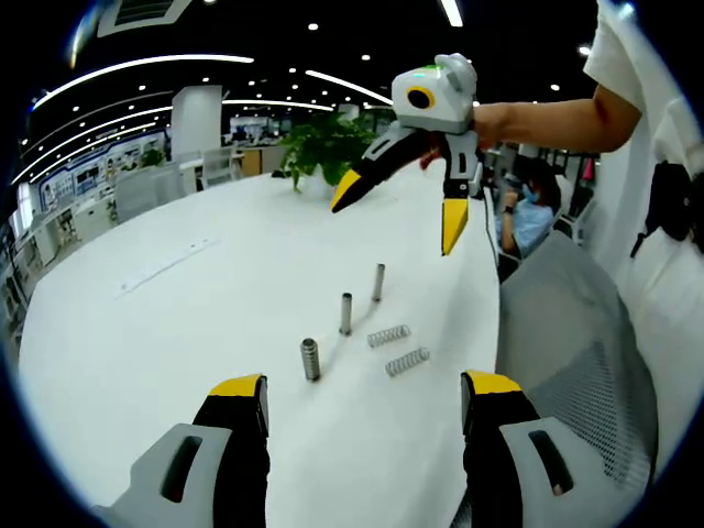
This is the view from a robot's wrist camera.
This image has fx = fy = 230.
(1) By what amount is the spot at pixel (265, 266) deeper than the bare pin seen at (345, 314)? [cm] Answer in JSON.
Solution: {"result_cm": 13.2}
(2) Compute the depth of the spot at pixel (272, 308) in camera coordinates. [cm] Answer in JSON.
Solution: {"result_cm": 30.9}
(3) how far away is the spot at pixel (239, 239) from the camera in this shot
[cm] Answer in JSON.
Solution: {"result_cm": 48.1}
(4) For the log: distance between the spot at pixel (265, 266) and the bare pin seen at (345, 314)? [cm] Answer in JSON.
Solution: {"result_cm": 21.1}
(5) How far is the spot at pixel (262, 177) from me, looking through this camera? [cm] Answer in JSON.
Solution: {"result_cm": 108.9}
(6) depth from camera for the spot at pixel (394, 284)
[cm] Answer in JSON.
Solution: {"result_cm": 38.4}
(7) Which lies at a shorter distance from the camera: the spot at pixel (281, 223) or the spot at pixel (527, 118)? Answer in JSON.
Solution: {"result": "spot at pixel (527, 118)"}
